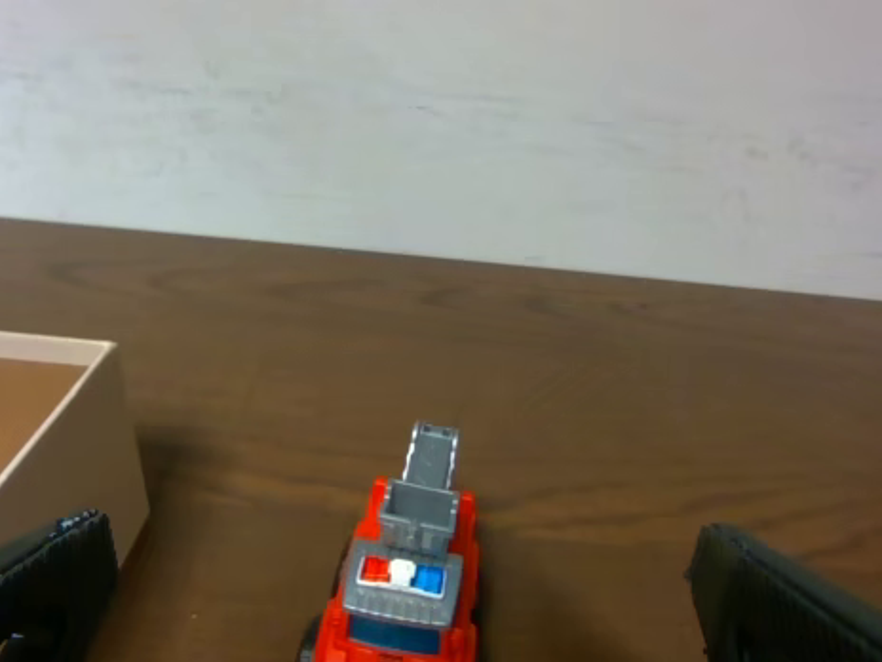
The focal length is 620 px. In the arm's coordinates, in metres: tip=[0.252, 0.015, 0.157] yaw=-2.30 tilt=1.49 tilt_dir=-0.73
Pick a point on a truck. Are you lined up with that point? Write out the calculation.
Truck: at (402, 600)
Spot straight below the gripper: below the image
Offset right in the image ≈ 0.003 m
Offset up in the image ≈ 0.072 m
Image right, in the arm's axes = (cos(yaw), sin(yaw)) = (cos(-2.30), sin(-2.30)) = (-0.666, -0.746)
Image up, in the arm's axes = (-sin(yaw), cos(yaw)) = (0.746, -0.666)
Move = offset right × image right + offset up × image up = 0.003 × (-0.666, -0.746) + 0.072 × (0.746, -0.666) = (0.052, -0.050) m
New position = tip + move = (0.252, 0.015) + (0.052, -0.050) = (0.304, -0.035) m
Distance to move = √(0.052² + (-0.050)²) = 0.072 m
Lined up (within 0.02 m)? 0.072 ≥ 0.02, so no
